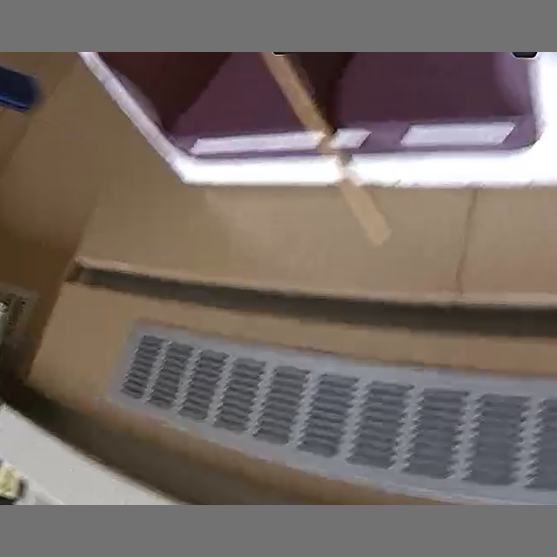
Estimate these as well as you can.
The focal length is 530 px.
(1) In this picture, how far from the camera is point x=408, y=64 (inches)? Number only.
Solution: 8.3
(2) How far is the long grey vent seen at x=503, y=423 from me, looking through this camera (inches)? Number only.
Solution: 11.3
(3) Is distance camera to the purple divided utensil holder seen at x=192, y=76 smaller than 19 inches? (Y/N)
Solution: Y
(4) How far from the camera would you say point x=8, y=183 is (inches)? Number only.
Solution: 32.7
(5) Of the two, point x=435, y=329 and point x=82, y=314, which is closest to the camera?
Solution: point x=435, y=329
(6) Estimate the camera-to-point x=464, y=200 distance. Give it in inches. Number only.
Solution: 14.9
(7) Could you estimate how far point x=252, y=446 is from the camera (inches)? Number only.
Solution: 14.6
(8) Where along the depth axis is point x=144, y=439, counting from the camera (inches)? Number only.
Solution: 16.7
